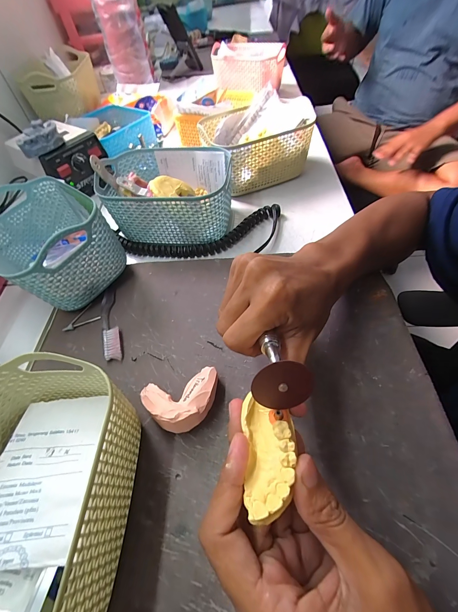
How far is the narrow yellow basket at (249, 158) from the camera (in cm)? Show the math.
Edges: (197, 126), (314, 126)
True size ≈ 19.0 cm
Size in the image = 314 - 197 = 117 px
Focal length ≈ 270 px
Depth = focal length · true size / size in the image = 270 · 19.0 / 117 = 43.8 cm
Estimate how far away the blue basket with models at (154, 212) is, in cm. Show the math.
Edges: (94, 191), (231, 191)
True size ≈ 19.0 cm
Size in the image = 231 - 94 = 137 px
Depth = focal length · true size / size in the image = 270 · 19.0 / 137 = 37.4 cm
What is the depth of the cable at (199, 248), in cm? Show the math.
Edges: (120, 244), (281, 214)
True size ≈ 22.6 cm
Size in the image = √((281 - 120)² + (244 - 214)²) = 164 px
Depth = focal length · true size / size in the image = 270 · 22.6 / 164 = 37.2 cm
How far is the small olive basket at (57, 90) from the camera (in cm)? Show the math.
Edges: (24, 96), (93, 65)
True size ≈ 16.0 cm
Size in the image = √((93 - 24)² + (96 - 65)²) = 76 px
Depth = focal length · true size / size in the image = 270 · 16.0 / 76 = 56.8 cm
